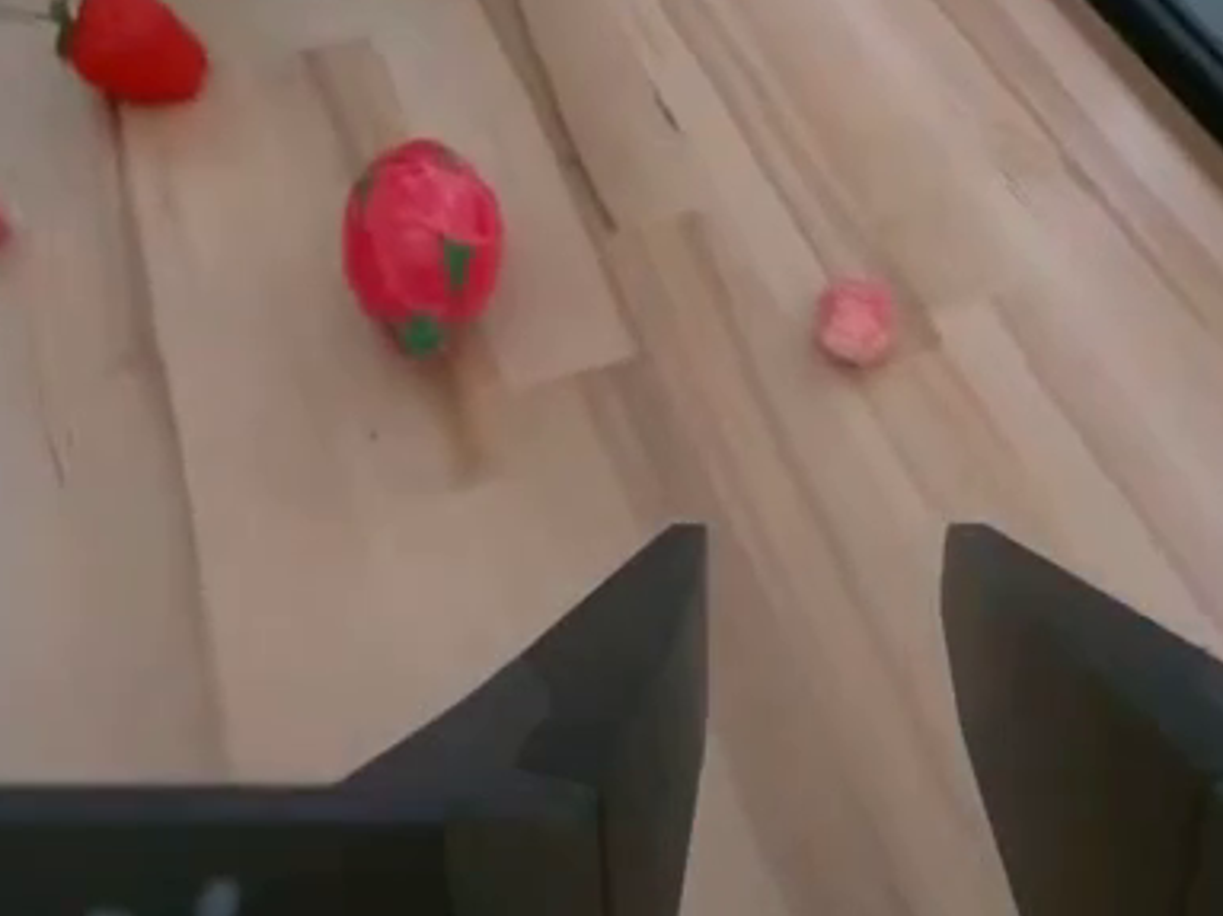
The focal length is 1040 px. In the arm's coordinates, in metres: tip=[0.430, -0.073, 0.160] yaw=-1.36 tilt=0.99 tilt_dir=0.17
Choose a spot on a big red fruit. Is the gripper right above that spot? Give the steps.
Big red fruit: at (423, 244)
Where the gripper would land: (744, 872)
Gap right in the image ≈ -0.094 m
Gap up in the image ≈ 0.152 m
Image right, in the arm's axes = (cos(yaw), sin(yaw)) = (cos(-1.36), sin(-1.36)) = (0.209, -0.978)
Image up, in the arm's axes = (-sin(yaw), cos(yaw)) = (0.978, 0.209)
Move = gap right × image right + gap up × image up = -0.094 × (0.209, -0.978) + 0.152 × (0.978, 0.209) = (0.129, 0.124) m
Goal = tip + move = (0.430, -0.073) + (0.129, 0.124) = (0.559, 0.051) m
Length of the move = √(0.129² + 0.124²) = 0.179 m
Lined up (within 0.02 m)? 0.179 ≥ 0.02, so no
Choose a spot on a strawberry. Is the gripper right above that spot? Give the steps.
Strawberry: at (135, 43)
Where the gripper would land: (744, 872)
Gap right in the image ≈ -0.212 m
Gap up in the image ≈ 0.248 m
Image right, in the arm's axes = (cos(yaw), sin(yaw)) = (cos(-1.36), sin(-1.36)) = (0.209, -0.978)
Image up, in the arm's axes = (-sin(yaw), cos(yaw)) = (0.978, 0.209)
Move = gap right × image right + gap up × image up = -0.212 × (0.209, -0.978) + 0.248 × (0.978, 0.209) = (0.198, 0.259) m
Goal = tip + move = (0.430, -0.073) + (0.198, 0.259) = (0.628, 0.186) m
Length of the move = √(0.198² + 0.259²) = 0.326 m
Lined up (within 0.02 m)? 0.326 ≥ 0.02, so no
